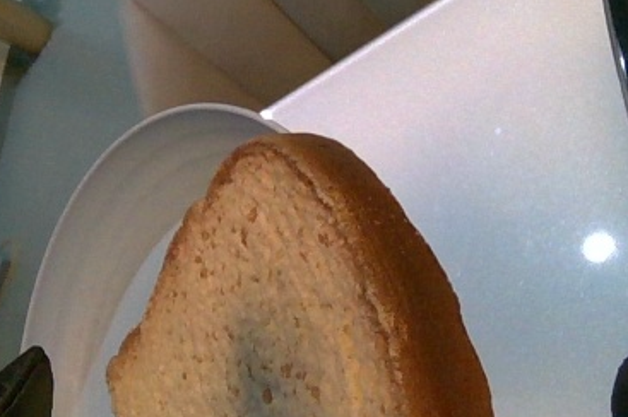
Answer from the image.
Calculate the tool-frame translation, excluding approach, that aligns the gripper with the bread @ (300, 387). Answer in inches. Left 0.1 inches; down 0.9 inches
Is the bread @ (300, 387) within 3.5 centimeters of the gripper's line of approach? Yes
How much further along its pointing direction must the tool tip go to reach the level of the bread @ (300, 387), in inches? 0.8 inches
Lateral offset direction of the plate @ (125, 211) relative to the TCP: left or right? Left
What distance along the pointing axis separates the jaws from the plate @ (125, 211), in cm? 15.3 centimeters
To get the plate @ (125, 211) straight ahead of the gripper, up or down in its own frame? Down
